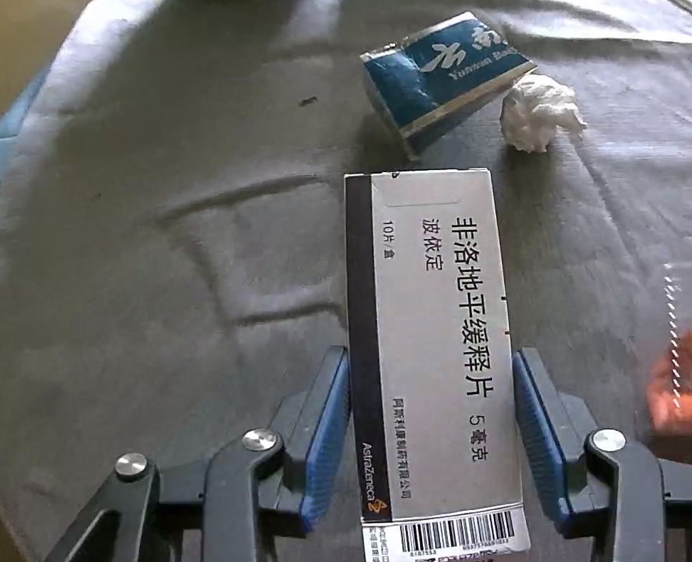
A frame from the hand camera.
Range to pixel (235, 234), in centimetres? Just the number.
21.7
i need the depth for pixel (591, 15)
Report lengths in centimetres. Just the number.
28.6
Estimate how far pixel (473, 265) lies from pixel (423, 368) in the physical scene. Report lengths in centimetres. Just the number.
3.2
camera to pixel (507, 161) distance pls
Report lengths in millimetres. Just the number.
225
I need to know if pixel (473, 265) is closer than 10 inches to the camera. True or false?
true
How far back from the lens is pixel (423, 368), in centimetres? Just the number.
11.3
